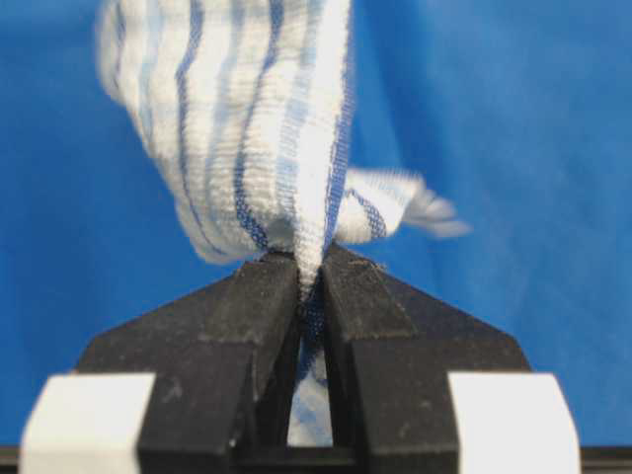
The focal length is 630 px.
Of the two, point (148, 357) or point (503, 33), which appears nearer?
point (148, 357)

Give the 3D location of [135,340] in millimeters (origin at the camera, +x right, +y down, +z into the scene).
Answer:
(-25, 16, 93)

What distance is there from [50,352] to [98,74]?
165mm

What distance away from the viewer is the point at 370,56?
36.5 cm

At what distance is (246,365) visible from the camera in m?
0.088

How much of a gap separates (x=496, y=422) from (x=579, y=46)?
34.2 centimetres

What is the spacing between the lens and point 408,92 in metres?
0.362

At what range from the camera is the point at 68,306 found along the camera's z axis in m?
0.362

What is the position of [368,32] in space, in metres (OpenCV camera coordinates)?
(0.037, -0.117, 0.366)

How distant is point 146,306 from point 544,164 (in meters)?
0.240

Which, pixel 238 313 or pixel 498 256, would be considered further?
pixel 498 256

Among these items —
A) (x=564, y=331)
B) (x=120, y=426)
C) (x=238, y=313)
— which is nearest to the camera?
(x=120, y=426)

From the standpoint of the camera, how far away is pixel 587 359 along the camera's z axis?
1.127ft

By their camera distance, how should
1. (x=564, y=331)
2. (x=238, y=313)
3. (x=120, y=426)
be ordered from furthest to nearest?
(x=564, y=331), (x=238, y=313), (x=120, y=426)

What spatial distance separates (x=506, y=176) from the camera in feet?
1.167

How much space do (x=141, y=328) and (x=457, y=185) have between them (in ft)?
0.939

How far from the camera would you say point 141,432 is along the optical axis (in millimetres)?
72

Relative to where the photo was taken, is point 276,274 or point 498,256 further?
point 498,256

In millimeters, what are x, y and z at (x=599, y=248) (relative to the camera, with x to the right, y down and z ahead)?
(164, 9, 349)

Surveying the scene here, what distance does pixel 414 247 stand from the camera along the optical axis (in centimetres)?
35.7

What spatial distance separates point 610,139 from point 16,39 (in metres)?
0.356

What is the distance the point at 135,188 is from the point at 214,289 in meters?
0.262

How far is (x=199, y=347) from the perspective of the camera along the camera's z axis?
0.091 metres
